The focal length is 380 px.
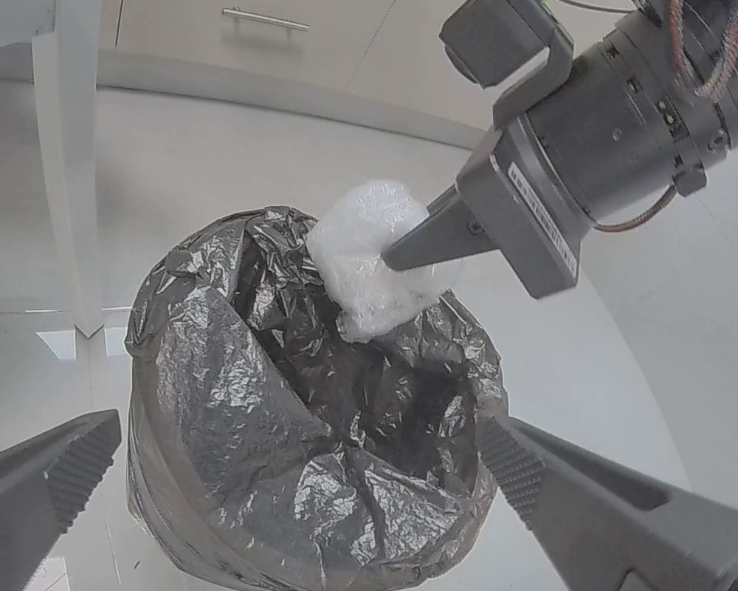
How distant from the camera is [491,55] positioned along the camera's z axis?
0.120 metres

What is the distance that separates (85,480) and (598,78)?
7.32 inches

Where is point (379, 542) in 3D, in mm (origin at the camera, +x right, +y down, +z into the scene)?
(9, 117, 170)

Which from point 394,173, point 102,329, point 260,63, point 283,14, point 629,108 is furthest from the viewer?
point 394,173

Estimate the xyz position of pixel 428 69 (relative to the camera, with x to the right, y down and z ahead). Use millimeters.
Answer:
(147, -483, 751)

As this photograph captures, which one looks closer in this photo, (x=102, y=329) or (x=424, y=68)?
(x=102, y=329)

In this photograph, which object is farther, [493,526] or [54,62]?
[493,526]

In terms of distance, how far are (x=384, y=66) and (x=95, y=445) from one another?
80.7cm

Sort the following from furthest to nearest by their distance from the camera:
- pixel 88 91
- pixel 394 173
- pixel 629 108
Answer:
pixel 394 173 > pixel 88 91 > pixel 629 108

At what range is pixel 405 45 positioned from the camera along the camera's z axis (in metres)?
0.671

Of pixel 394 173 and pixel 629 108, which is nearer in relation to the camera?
pixel 629 108

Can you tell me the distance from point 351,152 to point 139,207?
0.499 metres

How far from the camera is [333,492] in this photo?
0.608ft

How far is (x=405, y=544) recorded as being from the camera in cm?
17.2

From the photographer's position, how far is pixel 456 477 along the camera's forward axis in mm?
214

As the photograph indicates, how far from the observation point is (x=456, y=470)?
217mm

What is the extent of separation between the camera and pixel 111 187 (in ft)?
1.488

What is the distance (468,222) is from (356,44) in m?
0.652

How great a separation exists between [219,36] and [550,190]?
2.031 ft

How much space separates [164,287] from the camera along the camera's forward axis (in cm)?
18.5

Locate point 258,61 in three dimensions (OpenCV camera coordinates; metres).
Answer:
(-0.186, -0.416, 0.580)

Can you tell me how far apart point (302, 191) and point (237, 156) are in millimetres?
136

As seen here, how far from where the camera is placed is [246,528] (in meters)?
0.159
